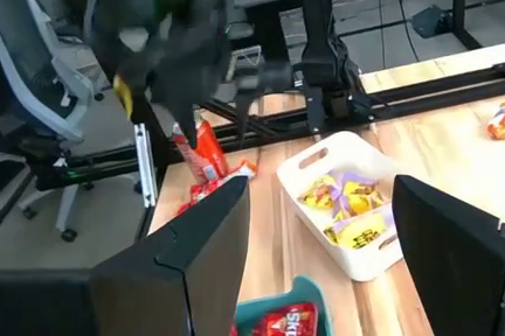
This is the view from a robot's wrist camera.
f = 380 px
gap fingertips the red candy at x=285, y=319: 37 centimeters
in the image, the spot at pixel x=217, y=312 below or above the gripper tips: below
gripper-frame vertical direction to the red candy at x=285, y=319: down
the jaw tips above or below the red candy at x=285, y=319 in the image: above
